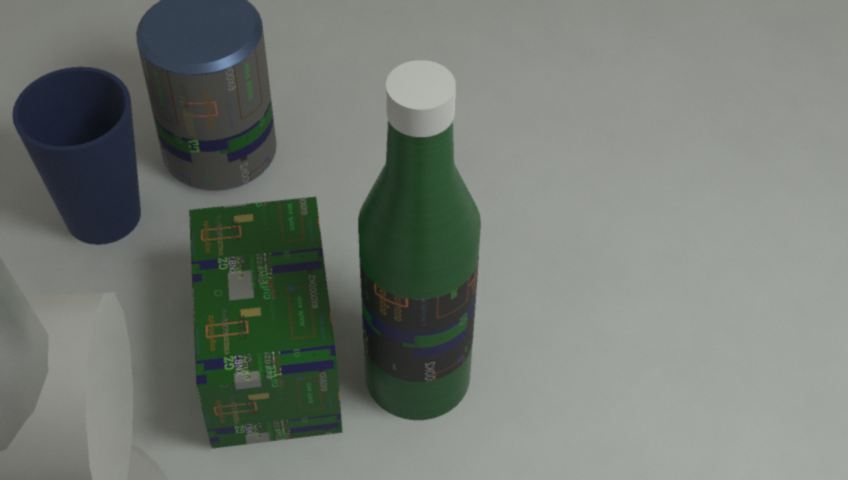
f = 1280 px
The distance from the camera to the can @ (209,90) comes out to 742 mm.
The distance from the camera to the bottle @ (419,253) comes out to 599 mm.
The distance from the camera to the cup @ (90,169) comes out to 724 mm.
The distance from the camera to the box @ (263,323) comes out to 674 mm.
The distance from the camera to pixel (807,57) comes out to 897 mm.
